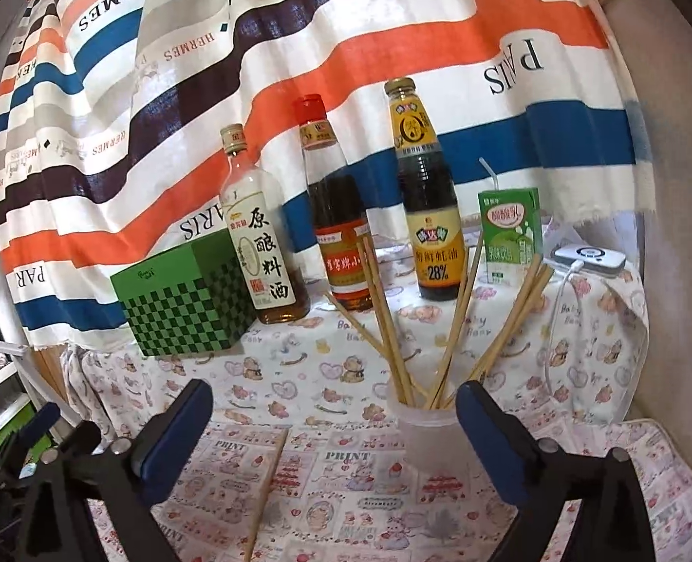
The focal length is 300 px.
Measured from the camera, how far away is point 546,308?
27.7 centimetres

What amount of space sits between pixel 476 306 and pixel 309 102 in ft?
0.929

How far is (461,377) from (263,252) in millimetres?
260

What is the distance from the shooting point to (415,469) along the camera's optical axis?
26.2 cm

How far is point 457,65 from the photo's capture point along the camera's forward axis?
261 mm

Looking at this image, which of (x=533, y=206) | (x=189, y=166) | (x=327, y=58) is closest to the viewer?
(x=533, y=206)

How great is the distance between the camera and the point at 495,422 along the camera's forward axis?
0.075 m

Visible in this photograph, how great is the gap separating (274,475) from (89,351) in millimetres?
481

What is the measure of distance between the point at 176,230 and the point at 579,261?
0.579 m

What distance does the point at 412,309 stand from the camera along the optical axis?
31.4 cm

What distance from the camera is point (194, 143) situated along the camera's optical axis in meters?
0.349

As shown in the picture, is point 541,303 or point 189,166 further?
point 189,166

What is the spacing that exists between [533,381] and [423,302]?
181 millimetres

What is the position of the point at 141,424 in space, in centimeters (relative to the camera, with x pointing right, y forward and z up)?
(-42.5, 46.1, -29.6)

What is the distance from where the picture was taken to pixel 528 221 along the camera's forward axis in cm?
26.3

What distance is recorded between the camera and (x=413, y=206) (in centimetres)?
29.1

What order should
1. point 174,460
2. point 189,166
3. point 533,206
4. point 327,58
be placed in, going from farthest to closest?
1. point 189,166
2. point 327,58
3. point 533,206
4. point 174,460

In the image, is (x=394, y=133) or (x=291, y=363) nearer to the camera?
(x=394, y=133)

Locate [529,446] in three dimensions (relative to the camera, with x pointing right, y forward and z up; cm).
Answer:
(5.2, 6.2, -4.5)

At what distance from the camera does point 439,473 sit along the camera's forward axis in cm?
24.7

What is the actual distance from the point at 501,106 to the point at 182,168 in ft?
1.391

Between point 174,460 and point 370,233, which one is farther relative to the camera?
point 370,233

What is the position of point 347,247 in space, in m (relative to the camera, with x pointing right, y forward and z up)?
(0.002, 0.319, 0.036)
